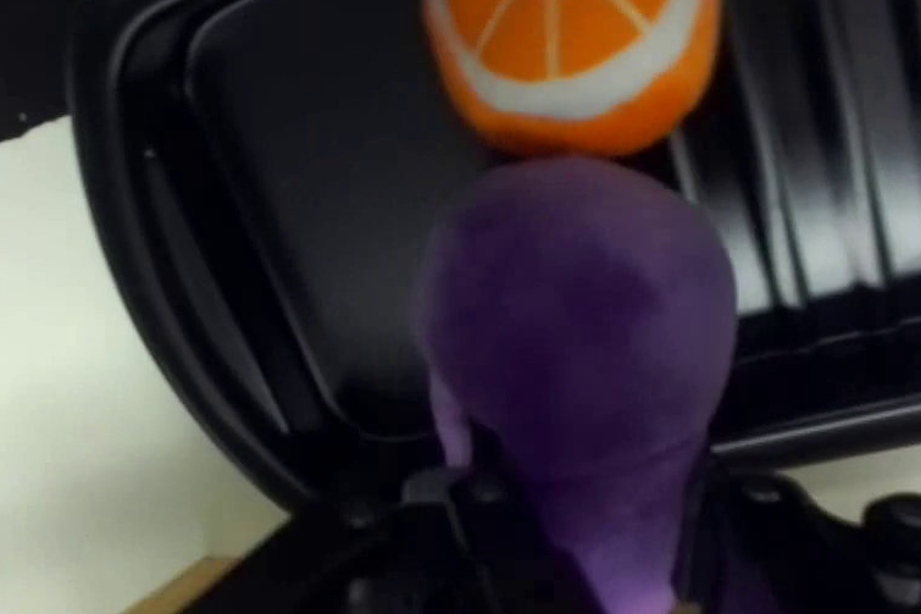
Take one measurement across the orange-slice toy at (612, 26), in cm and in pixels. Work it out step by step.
Physical span: about 5.0 cm
Edge pixels: (427, 26), (719, 26)
Span in pixels = 719 - 427 = 292 px
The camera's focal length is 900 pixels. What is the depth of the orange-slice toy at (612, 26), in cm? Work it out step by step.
Depth = focal length * physical span / span in pixels = 900 * 5.0 / 292 = 15.4 cm
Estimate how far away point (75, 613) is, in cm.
31.6
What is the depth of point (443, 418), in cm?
16.1
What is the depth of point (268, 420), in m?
0.231
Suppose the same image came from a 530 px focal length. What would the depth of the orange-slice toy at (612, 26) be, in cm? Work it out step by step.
Depth = focal length * physical span / span in pixels = 530 * 5.0 / 292 = 9.1 cm
